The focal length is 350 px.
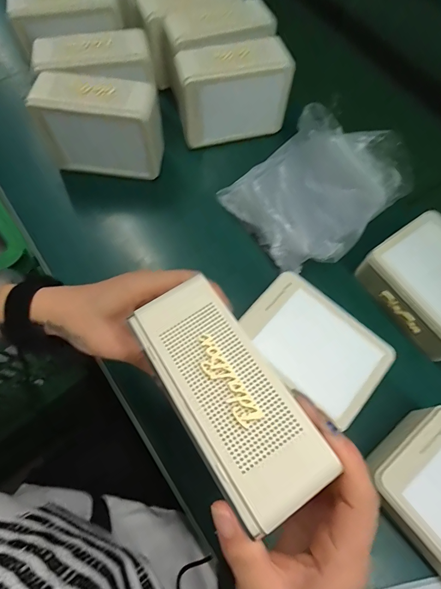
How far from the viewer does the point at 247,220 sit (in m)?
0.431

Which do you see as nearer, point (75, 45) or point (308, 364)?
point (308, 364)

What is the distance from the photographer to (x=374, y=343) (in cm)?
35.1

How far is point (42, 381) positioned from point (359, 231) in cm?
61.4

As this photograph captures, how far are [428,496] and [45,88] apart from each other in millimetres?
627

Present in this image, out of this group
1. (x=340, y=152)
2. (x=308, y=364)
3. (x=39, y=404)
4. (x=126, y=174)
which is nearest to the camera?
(x=308, y=364)

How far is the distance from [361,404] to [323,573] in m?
0.182

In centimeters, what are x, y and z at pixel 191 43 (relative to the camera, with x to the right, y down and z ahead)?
(-3.5, -30.2, 42.7)

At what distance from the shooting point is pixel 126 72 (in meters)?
0.411

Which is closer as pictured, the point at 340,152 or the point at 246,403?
the point at 246,403

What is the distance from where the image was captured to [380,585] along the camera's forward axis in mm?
323

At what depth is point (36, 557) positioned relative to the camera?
23.8 cm

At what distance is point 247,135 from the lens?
492mm

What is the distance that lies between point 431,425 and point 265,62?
42.5cm

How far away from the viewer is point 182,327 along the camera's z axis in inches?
8.24

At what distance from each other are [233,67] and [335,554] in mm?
458

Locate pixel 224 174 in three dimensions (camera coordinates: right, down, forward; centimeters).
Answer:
(0.5, -17.9, 52.9)

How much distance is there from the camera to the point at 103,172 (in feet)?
1.564

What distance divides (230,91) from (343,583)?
0.464 metres

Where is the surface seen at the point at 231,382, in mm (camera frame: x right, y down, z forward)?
(6, 47, 191)

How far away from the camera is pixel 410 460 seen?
0.315 metres

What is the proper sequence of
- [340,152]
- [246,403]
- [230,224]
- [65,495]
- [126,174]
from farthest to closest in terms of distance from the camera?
1. [230,224]
2. [126,174]
3. [340,152]
4. [65,495]
5. [246,403]

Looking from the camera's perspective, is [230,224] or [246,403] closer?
[246,403]
